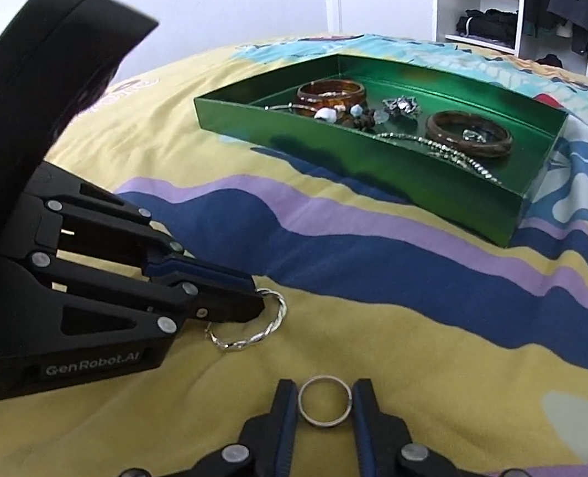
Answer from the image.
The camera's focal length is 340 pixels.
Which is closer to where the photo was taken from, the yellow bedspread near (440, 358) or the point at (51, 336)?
The point at (51, 336)
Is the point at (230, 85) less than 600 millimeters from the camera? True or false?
True
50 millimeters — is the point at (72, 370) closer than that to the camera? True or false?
False
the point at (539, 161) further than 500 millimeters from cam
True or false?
False
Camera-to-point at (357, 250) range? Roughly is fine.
Approximately 161 millimeters
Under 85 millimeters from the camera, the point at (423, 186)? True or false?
False
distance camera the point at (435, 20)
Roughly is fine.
Approximately 1237 millimeters
